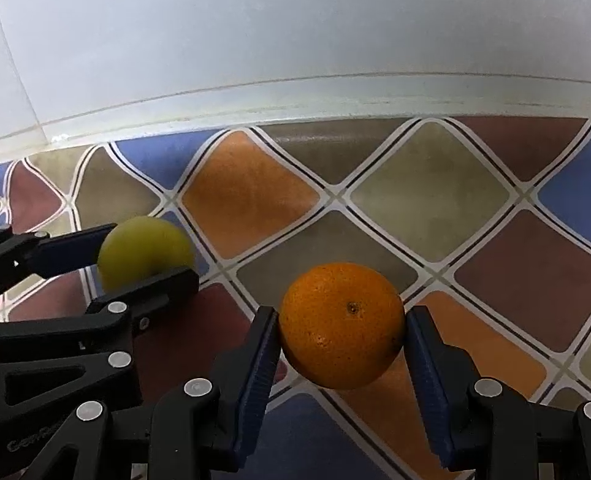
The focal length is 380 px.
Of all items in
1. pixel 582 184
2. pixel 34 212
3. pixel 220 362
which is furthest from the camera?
pixel 34 212

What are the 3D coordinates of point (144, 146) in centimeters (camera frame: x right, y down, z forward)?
(-9.9, -5.8, 22.5)

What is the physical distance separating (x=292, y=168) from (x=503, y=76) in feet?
0.449

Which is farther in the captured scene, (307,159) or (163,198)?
(163,198)

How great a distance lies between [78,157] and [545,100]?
31.3cm

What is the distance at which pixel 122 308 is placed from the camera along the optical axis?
0.129m

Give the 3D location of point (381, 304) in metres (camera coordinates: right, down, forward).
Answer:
(0.025, 0.019, 0.110)

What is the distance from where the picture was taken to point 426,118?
18.0 cm

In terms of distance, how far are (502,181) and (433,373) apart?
14.1 cm

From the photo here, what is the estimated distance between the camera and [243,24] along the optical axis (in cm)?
19.1

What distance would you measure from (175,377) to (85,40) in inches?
8.70

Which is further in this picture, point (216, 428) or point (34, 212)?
point (34, 212)

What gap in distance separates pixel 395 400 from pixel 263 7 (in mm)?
204

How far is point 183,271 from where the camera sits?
16.1 cm

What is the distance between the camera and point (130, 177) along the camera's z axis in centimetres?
23.6

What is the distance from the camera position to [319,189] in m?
0.209

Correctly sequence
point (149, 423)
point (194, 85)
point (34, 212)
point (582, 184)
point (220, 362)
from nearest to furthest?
point (149, 423), point (220, 362), point (582, 184), point (194, 85), point (34, 212)

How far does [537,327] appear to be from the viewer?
13.5 cm

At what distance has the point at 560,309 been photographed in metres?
0.137

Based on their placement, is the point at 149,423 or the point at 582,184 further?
the point at 582,184

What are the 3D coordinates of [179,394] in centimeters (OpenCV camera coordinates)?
(-2.7, 3.5, 7.9)

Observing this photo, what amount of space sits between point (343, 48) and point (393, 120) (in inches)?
2.08

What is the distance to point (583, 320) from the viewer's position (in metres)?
0.130
